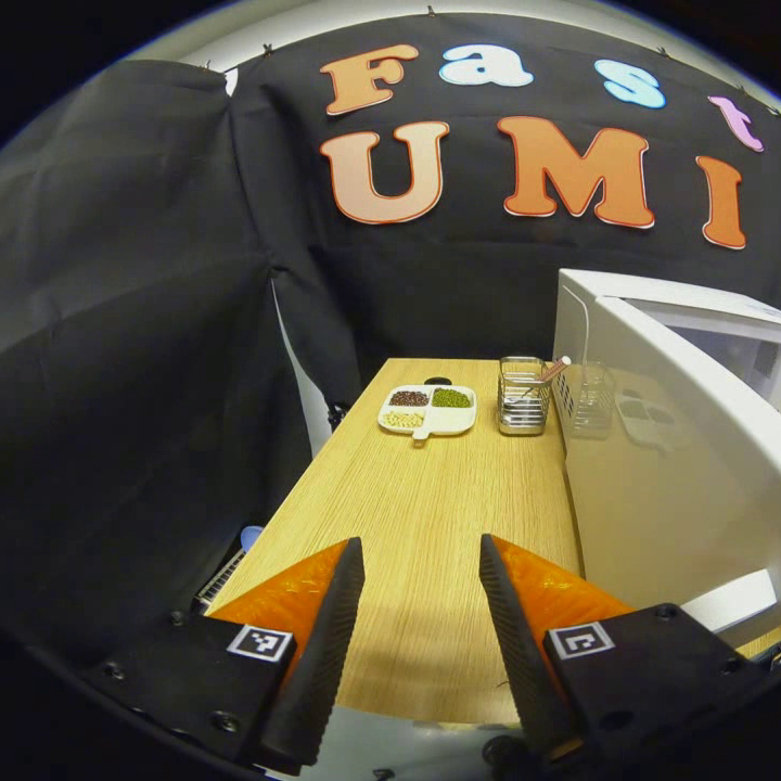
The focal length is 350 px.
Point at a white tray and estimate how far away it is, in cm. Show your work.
Location: (450, 421)
Edges: (378, 413), (476, 413)
Size in the image = 476 - 378 = 98 px
Actual size ≈ 16.2 cm
Depth = focal length × actual size / size in the image = 350 × 16.2 / 98 = 57.9 cm
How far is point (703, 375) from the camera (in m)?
0.136
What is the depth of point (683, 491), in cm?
13.6
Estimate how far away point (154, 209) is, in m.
0.434
